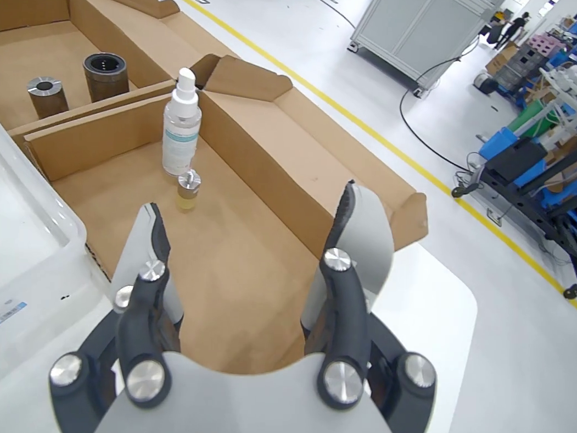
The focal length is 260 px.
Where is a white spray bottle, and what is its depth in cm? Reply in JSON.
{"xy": [180, 117], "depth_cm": 27.6}
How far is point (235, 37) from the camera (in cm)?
196.5
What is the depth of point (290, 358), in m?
0.26
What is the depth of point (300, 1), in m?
3.06
